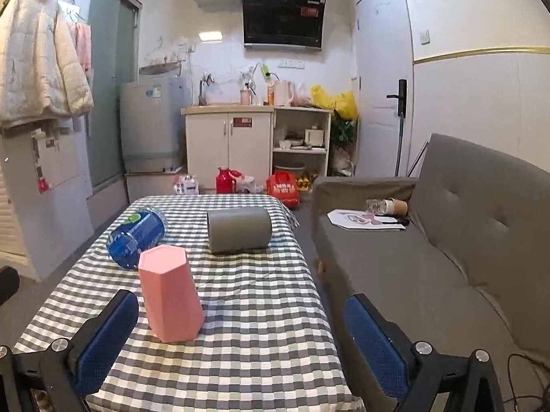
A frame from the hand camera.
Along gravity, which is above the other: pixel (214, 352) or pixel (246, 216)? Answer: pixel (246, 216)
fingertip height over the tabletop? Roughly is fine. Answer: ~13 cm
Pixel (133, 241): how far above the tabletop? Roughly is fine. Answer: ~5 cm
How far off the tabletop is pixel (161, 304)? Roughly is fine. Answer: ~6 cm
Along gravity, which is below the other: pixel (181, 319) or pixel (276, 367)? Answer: pixel (276, 367)
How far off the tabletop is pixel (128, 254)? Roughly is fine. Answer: ~3 cm
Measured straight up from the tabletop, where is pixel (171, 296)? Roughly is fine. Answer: ~6 cm
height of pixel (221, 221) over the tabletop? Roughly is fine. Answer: ~6 cm
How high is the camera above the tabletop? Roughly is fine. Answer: ~22 cm
